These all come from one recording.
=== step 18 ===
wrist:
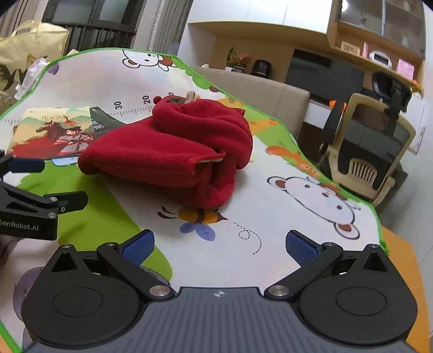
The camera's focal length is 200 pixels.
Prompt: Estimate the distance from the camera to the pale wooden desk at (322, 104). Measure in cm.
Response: 128.3 cm from the camera.

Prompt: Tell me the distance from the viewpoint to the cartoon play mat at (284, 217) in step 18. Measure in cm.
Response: Roughly 28.2 cm.

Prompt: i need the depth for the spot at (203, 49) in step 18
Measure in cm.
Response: Close to 203.6 cm.

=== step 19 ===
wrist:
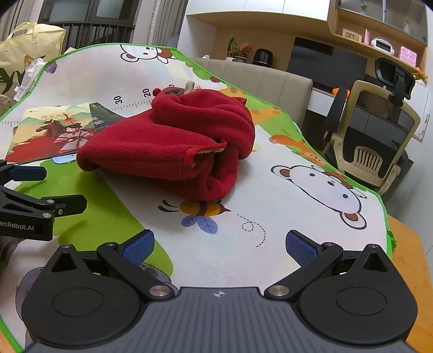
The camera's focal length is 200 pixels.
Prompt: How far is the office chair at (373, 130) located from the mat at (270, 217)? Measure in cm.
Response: Roughly 103.0 cm in a straight line.

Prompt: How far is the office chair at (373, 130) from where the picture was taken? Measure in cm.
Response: It's about 84.2 cm away.

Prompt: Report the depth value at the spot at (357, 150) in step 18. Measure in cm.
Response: Close to 92.6 cm.

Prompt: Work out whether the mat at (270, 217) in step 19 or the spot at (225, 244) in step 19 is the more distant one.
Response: The farther one is the mat at (270, 217) in step 19.

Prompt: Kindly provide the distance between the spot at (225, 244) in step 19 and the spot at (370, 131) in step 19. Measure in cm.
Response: The distance is about 110.3 cm.

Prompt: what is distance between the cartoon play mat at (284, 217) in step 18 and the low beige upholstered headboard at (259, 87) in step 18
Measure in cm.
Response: They're about 138.1 cm apart.

